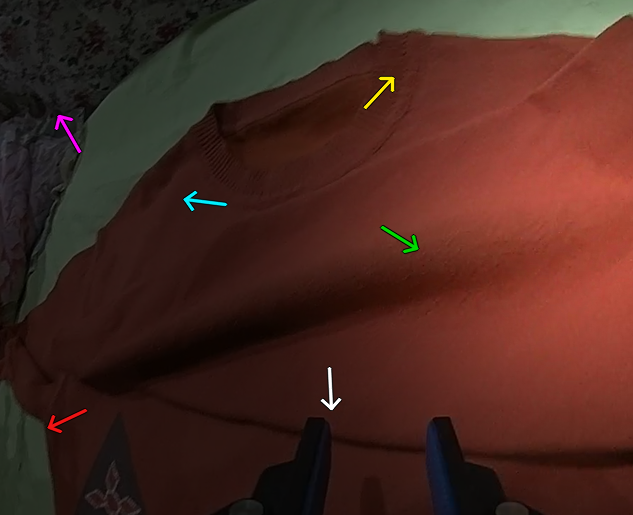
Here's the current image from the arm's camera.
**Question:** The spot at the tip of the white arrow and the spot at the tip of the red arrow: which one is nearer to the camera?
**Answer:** the spot at the tip of the white arrow

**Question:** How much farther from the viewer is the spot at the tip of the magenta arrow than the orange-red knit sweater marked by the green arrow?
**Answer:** 325 millimetres

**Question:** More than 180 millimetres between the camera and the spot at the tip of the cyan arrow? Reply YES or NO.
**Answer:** YES

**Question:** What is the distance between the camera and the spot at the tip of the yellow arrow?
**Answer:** 245 millimetres

